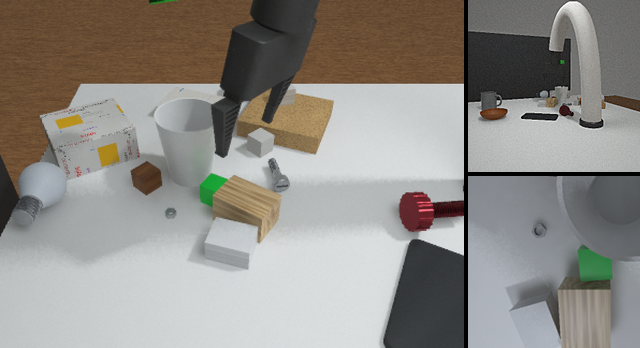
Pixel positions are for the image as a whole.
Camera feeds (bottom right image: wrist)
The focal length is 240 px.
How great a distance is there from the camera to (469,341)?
11.58 inches

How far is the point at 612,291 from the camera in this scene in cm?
24.4

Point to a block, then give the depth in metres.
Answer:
(585, 317), 0.211 metres

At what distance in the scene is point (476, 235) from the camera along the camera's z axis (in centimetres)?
26.3

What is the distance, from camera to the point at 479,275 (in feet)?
0.892

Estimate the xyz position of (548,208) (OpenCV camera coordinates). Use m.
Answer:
(-0.005, -0.052, 0.241)

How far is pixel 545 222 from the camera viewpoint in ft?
0.801

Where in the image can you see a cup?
(636, 192)

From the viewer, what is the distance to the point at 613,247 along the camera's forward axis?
15.4 cm

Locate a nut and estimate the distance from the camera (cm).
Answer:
(535, 231), 24.5 cm

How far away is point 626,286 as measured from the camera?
24.0 cm

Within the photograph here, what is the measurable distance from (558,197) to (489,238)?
0.459 ft

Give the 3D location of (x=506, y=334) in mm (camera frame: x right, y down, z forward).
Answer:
(-56, 86, 282)

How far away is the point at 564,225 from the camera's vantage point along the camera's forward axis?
0.241m
